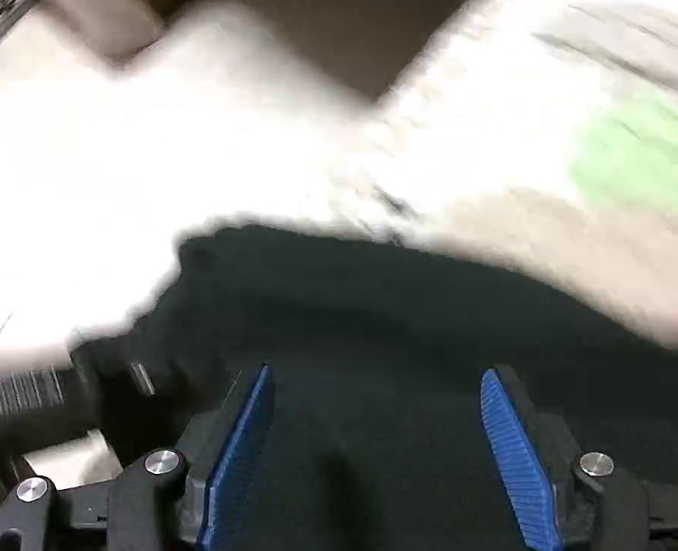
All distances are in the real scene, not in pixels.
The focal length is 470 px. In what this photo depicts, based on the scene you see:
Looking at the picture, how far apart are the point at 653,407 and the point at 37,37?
5.327 ft

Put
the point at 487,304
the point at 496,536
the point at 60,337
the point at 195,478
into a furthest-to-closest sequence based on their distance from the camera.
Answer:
the point at 60,337 > the point at 487,304 > the point at 496,536 > the point at 195,478

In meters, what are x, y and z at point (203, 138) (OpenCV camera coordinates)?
(-0.229, -0.225, 0.730)

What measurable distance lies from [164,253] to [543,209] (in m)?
0.588

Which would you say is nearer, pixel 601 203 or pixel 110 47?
pixel 601 203

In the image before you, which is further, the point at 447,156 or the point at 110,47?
the point at 110,47

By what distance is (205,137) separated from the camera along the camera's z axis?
731mm

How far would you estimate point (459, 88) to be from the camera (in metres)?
0.229

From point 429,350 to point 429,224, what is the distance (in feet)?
0.210

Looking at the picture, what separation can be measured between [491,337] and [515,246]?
4.6 centimetres

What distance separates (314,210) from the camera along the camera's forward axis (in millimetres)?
242

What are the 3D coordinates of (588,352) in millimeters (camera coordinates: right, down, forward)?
(85, 28, 143)

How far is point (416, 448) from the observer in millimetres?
143

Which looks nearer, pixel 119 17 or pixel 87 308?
pixel 87 308

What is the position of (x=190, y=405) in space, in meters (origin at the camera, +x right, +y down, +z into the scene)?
(-0.055, 0.048, 0.161)

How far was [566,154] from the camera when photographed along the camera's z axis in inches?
7.44

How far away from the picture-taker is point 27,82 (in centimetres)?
97.4

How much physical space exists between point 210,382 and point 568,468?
126 mm

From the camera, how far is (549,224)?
0.179m

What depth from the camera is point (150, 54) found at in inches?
34.48

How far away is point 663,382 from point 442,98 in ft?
0.583

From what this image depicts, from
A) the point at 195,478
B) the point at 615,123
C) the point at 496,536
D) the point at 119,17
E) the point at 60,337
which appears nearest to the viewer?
the point at 195,478

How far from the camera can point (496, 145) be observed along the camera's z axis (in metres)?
0.203
